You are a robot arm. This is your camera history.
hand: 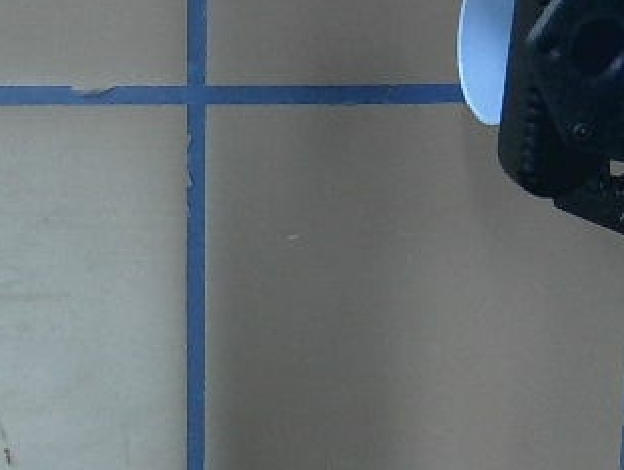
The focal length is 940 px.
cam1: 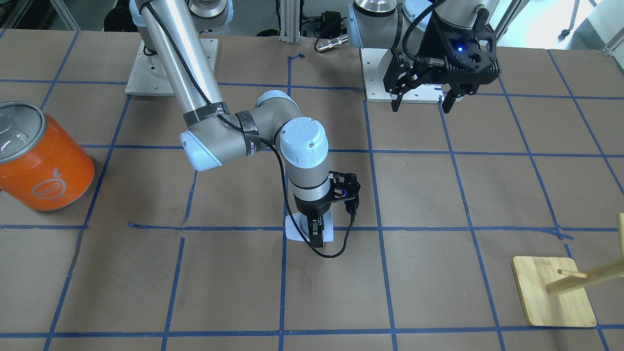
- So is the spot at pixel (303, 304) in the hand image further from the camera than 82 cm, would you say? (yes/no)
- no
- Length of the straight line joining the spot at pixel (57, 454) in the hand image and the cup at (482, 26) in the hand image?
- 30.8 cm
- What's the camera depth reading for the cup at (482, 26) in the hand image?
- 45.3 cm
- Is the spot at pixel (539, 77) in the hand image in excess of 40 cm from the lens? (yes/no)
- no
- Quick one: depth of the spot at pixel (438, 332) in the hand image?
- 51.4 cm
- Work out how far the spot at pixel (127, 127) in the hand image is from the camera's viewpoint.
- 48.1 cm
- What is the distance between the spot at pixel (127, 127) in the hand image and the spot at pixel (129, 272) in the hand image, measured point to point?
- 7.6 cm
